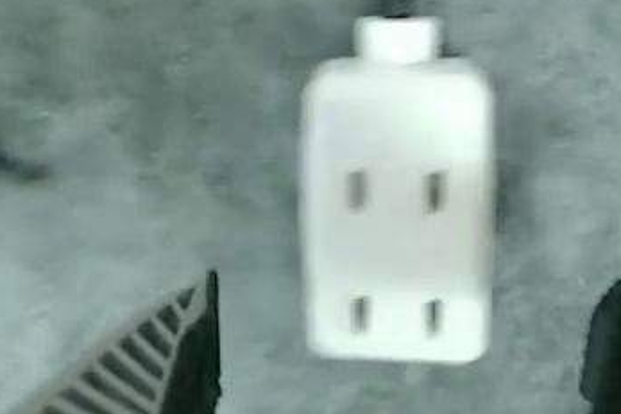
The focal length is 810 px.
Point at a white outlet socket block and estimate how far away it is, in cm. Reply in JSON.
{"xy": [396, 212], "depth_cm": 14.4}
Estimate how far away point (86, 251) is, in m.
0.161
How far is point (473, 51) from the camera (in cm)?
14.1
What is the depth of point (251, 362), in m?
0.164
